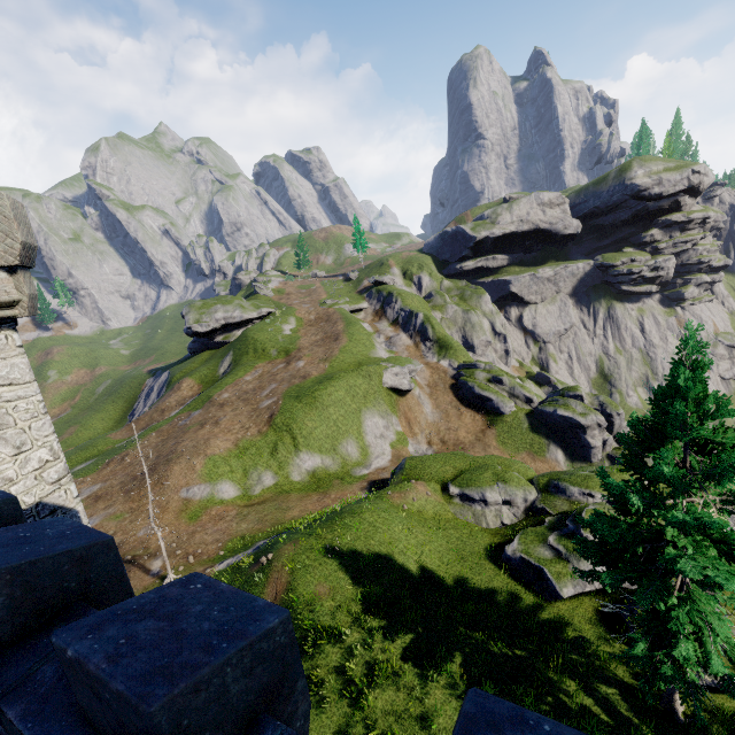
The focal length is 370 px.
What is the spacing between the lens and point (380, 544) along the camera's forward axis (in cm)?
1808

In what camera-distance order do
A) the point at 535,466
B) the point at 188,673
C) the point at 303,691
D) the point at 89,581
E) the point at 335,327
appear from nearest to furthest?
the point at 188,673, the point at 303,691, the point at 89,581, the point at 535,466, the point at 335,327

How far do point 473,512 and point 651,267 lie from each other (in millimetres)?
63700

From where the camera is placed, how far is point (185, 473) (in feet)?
91.4

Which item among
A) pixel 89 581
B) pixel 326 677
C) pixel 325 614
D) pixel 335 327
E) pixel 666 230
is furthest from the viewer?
pixel 666 230

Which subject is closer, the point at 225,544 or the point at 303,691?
the point at 303,691

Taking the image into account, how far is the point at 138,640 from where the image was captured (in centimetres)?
287

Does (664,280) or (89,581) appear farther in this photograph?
(664,280)

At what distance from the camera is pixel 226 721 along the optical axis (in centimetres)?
278

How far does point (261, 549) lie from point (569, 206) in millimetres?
77435

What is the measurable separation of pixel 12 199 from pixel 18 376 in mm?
4786

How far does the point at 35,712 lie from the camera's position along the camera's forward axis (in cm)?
329

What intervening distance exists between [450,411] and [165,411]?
32.5m

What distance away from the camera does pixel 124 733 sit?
2.67 m

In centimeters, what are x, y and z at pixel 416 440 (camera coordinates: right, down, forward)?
(480, 717, 3616)

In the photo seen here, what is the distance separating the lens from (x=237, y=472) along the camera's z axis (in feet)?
94.9

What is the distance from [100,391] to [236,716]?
81471mm

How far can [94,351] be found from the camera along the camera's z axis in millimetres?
79125

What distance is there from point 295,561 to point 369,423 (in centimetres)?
1774

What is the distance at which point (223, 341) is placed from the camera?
55219mm

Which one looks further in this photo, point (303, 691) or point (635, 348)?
point (635, 348)

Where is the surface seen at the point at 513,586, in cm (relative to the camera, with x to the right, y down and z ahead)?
(692, 1034, 1738)

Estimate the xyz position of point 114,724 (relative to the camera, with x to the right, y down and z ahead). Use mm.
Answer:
(-1881, 2649, 2730)
